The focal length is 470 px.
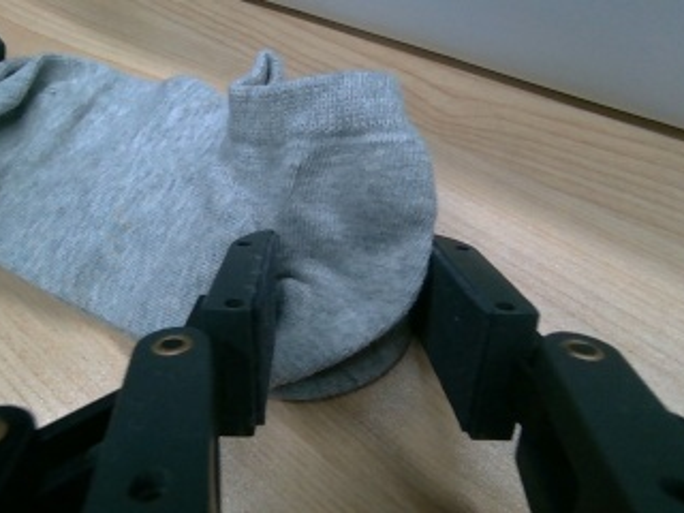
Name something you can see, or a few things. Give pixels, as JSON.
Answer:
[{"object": "cuff", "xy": [270, 86]}]

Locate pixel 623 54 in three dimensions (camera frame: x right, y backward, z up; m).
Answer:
(0.071, -0.123, 0.052)

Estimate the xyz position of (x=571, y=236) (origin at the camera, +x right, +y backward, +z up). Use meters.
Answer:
(0.058, -0.121, 0.005)

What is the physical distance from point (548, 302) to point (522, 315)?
0.161 feet

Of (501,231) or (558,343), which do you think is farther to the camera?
(501,231)

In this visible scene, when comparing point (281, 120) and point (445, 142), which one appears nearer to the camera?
point (281, 120)

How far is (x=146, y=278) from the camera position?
10.1 centimetres

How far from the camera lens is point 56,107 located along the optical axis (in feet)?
0.433

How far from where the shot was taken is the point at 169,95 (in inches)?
5.31

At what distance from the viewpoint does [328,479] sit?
0.095 metres

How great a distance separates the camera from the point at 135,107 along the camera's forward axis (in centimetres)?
13.6

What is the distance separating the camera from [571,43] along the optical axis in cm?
12.8

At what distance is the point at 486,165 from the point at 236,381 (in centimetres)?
9.6

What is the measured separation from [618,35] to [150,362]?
5.15 inches

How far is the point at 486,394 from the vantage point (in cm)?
7.3

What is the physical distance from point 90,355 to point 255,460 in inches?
1.94

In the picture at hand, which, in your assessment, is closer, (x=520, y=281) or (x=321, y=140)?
(x=321, y=140)

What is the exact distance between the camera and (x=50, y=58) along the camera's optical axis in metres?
0.137
